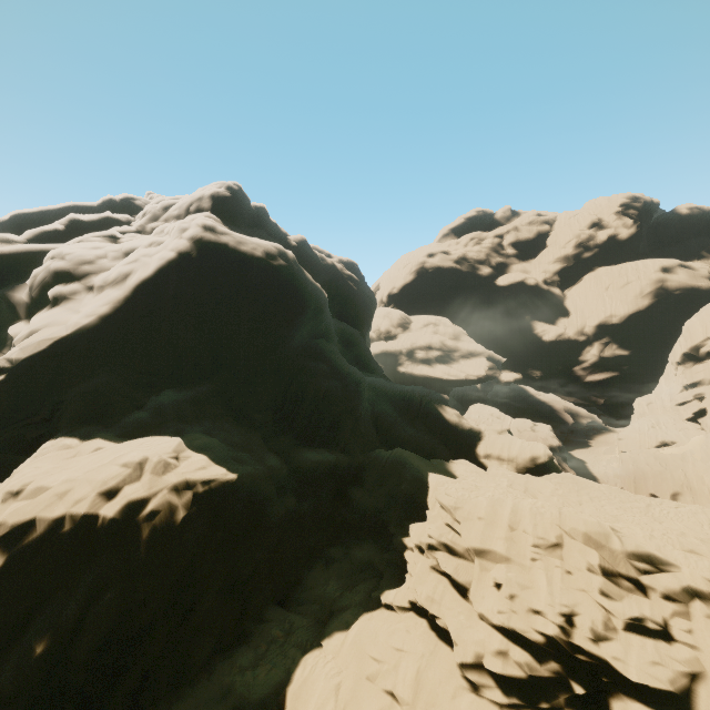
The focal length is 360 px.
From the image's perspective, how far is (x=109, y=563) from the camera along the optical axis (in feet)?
38.3

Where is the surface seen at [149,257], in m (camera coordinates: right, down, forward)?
(-14.99, -7.07, 25.86)

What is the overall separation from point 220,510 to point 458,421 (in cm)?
2859

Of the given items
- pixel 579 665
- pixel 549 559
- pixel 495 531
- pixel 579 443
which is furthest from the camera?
pixel 579 443

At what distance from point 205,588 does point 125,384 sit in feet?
42.7

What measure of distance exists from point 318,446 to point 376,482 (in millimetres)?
4574

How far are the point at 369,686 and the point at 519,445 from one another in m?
28.1

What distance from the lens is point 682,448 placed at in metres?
46.4

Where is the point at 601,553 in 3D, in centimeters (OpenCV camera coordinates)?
(879, 706, 1265)

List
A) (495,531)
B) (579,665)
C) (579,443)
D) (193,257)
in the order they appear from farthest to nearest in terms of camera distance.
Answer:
(579,443)
(193,257)
(495,531)
(579,665)

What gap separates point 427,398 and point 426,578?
27.9 meters

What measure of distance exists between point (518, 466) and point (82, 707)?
3244 centimetres

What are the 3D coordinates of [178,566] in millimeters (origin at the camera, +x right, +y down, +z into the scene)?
(-6036, 7209, 12109)

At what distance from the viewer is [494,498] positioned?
52.6ft

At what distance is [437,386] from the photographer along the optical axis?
259 ft

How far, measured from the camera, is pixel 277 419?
25.2 m

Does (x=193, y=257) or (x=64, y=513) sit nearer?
(x=64, y=513)

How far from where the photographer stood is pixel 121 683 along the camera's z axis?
10.8m

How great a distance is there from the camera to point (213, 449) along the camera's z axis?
17.2 meters

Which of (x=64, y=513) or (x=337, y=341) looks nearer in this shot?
(x=64, y=513)

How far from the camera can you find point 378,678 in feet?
36.3

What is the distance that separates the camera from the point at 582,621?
10648mm
